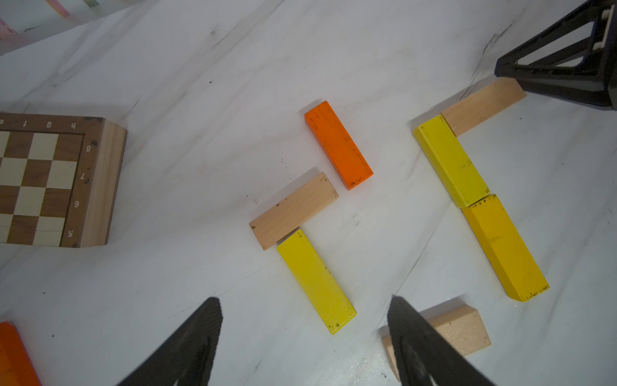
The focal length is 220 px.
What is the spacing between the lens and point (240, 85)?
25.1cm

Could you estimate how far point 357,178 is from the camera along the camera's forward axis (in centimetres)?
21.6

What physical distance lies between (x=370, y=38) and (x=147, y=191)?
0.986 ft

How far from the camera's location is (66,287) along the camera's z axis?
220 mm

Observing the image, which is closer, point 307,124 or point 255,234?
point 255,234

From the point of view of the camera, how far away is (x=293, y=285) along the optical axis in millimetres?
215

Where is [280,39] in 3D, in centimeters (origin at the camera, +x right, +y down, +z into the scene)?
(-3.1, -16.6, 25.9)

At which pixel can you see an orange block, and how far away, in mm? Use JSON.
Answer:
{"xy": [337, 144], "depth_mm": 222}

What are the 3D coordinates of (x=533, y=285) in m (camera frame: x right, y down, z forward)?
(0.206, 0.082, 0.196)

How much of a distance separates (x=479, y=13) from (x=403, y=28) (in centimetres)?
9.3

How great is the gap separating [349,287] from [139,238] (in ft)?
0.72

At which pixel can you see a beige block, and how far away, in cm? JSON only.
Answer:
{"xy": [293, 211], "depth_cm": 21.3}

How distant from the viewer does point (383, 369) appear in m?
0.20

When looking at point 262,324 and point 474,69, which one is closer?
point 262,324

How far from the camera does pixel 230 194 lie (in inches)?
9.10

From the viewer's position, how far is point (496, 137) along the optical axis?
0.23 meters

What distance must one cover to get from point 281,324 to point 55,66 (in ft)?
1.27

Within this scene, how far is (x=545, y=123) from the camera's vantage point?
23.3 centimetres

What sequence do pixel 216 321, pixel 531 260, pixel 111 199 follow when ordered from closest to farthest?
1. pixel 216 321
2. pixel 531 260
3. pixel 111 199
